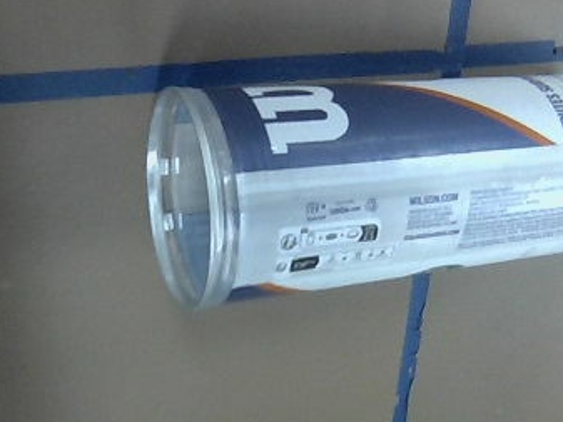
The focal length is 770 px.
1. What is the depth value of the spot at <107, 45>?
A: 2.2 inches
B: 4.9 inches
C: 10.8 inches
C
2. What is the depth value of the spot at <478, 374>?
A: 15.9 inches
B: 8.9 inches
A
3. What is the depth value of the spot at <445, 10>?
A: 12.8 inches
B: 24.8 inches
A
